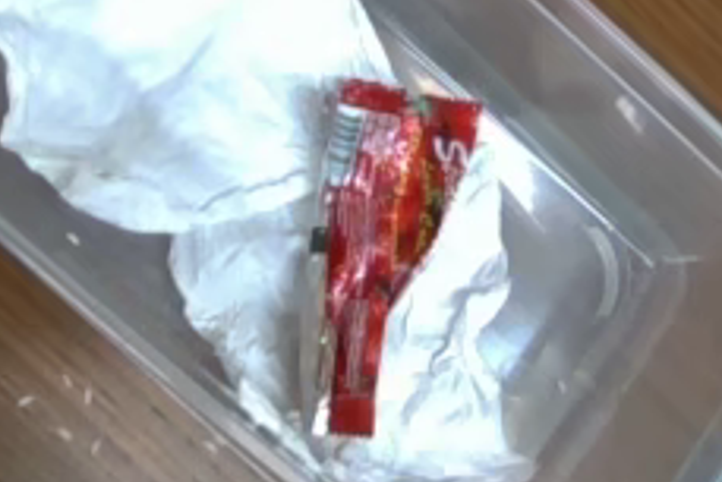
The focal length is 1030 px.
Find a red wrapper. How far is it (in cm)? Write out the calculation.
Position in the image: (401, 137)
Opposite edges: (348, 432), (409, 94)
Span in pixels = √((409 - 348)² + (432 - 94)²) = 343 px
Physical span ≈ 13.1 cm
Depth = focal length · physical span / span in pixels = 1030 · 13.1 / 343 = 39.3 cm
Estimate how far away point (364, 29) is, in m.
0.418
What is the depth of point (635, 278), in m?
0.447
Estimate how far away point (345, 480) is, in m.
0.385
